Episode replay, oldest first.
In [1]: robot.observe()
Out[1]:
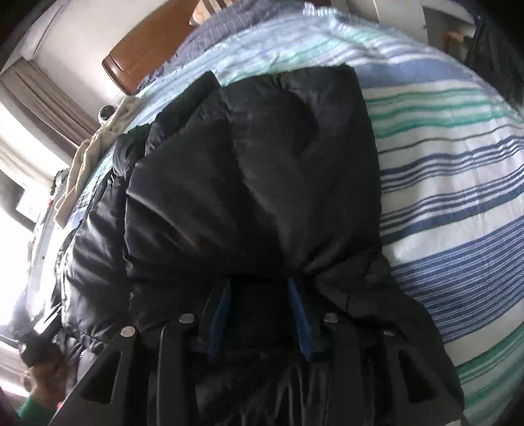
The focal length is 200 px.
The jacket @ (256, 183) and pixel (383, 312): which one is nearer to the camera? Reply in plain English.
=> Of the jacket @ (256, 183) and pixel (383, 312), the shallower in depth is pixel (383, 312).
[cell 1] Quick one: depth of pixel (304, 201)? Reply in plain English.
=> Pixel (304, 201) lies at roughly 92 mm from the camera.
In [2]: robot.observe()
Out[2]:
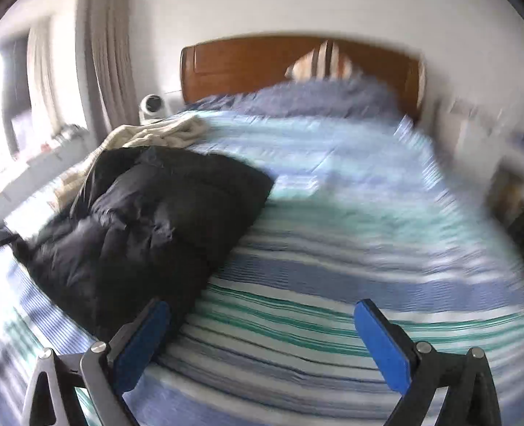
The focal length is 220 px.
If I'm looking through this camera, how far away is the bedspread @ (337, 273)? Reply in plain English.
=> The scene depth at the bedspread @ (337, 273) is 264 mm.
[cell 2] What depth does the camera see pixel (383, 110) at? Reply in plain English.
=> The distance between the lens and pixel (383, 110) is 974 mm.
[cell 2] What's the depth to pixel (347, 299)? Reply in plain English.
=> From the lens, pixel (347, 299) is about 230 mm away.
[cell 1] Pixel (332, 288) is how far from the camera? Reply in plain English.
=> From the lens, pixel (332, 288) is about 86 mm away.
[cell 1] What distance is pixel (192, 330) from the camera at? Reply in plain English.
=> Looking through the camera, pixel (192, 330) is about 64 mm away.
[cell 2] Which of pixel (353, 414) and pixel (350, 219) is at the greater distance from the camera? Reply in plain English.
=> Of pixel (353, 414) and pixel (350, 219), the more distant from the viewpoint is pixel (350, 219).
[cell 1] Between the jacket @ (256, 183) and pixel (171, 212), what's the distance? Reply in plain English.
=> A straight line from the jacket @ (256, 183) to pixel (171, 212) would be 51 mm long.
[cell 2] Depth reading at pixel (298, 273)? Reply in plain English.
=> Pixel (298, 273) lies at roughly 265 mm from the camera.
